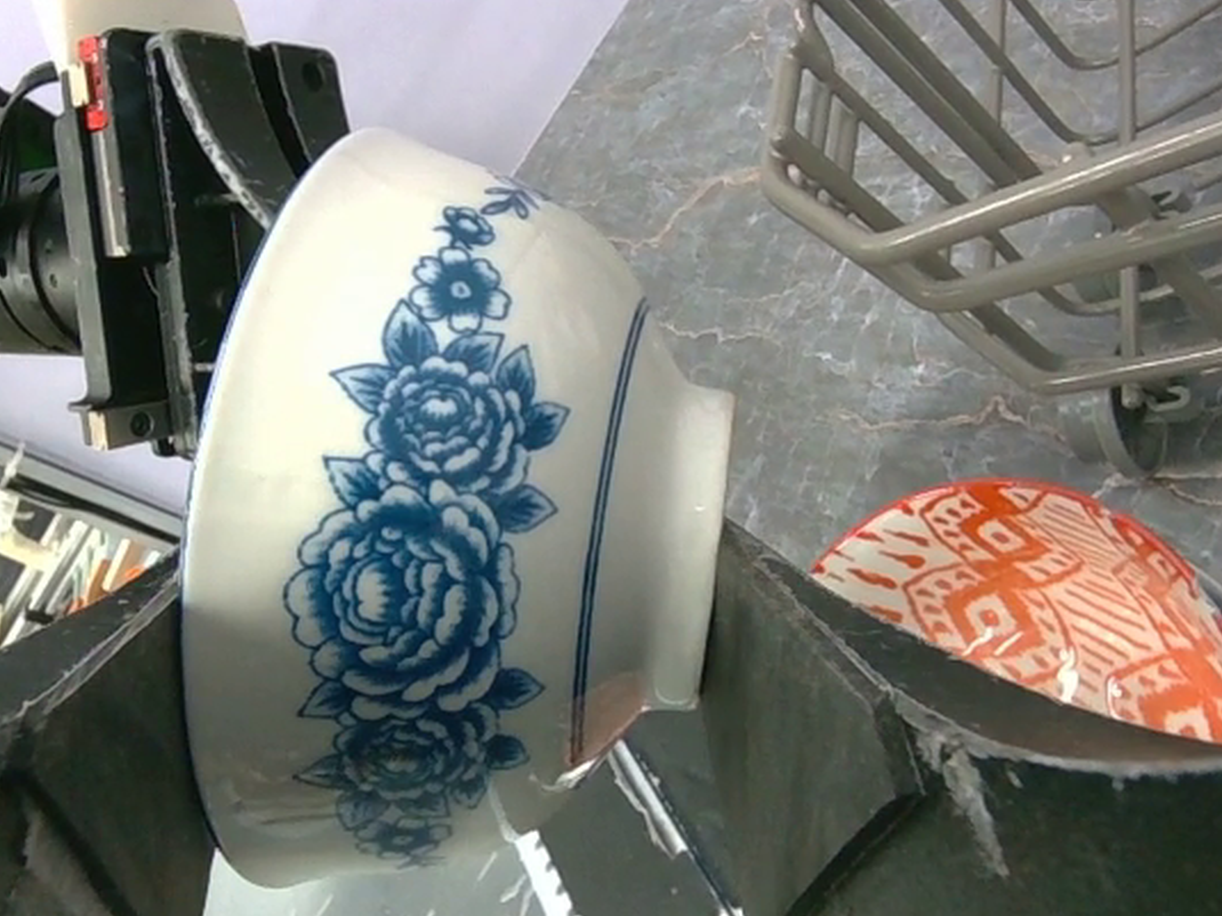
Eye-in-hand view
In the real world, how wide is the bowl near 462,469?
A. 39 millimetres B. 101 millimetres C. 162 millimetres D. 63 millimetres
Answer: D
